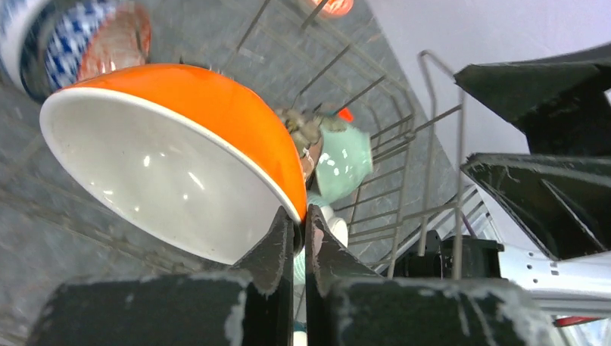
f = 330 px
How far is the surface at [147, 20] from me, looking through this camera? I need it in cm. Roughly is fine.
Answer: 32 cm
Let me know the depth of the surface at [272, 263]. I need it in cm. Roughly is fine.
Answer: 8 cm
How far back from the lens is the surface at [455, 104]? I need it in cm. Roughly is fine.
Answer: 70 cm
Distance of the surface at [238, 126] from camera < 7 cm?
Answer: No
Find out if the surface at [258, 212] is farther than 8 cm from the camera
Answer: Yes
